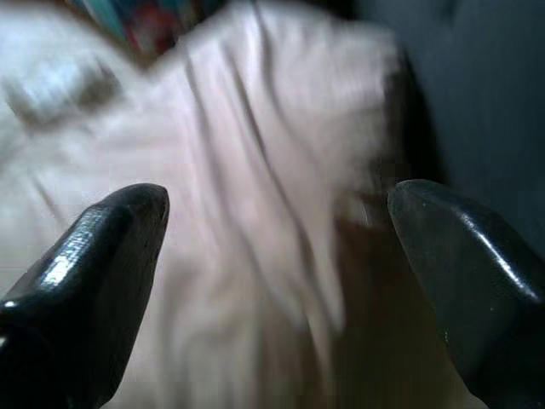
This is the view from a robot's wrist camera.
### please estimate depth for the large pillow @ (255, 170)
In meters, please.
0.310 meters.

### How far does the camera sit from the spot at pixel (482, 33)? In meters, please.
0.322 meters.

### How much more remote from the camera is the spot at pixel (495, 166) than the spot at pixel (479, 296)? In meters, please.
0.252 meters.

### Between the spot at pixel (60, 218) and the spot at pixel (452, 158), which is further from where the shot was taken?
The spot at pixel (452, 158).

